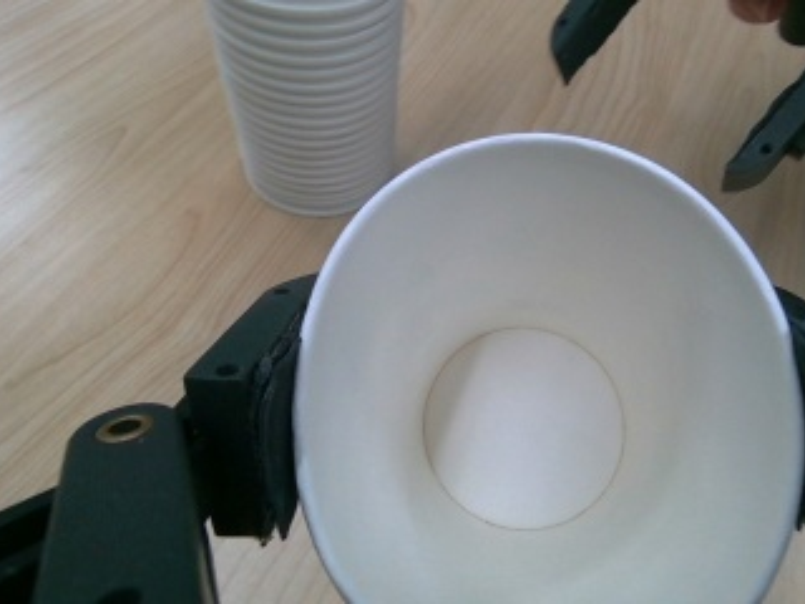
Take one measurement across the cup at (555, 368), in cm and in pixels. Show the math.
True size: about 6.7 cm
Endpoints: (300, 368), (793, 368)
Apparent size = 793 - 300 = 493 px
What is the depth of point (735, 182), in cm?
16.6
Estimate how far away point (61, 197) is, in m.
0.240
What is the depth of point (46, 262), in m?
0.222
